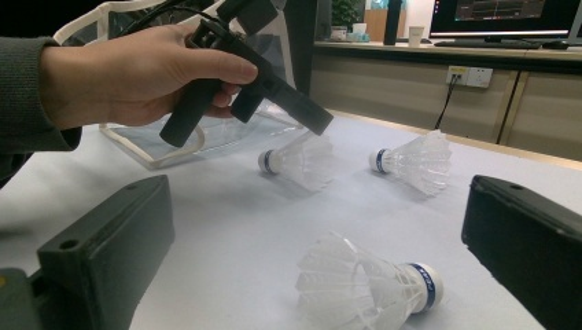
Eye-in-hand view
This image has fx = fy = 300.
### Camera-to-surface at (x=188, y=282) range, in cm? No need to be exact. Digits only.
19

### Give the depth of the surface at (x=326, y=146) relative to the camera. Use cm. No need to be exact. Digits only.
31

### What's the camera depth reading for the surface at (x=358, y=68), in cm? No need to be exact. Digits only.
166

### Quick one: the surface at (x=83, y=81) nearer the lens than the surface at (x=474, y=98)?
yes

### So how far away from us is the surface at (x=133, y=149) in this picture, in cm? No need to be exact. Digits only.
37

### In this picture, how far from the camera is the surface at (x=367, y=26), in cm? No need to be exact. Digits only.
205

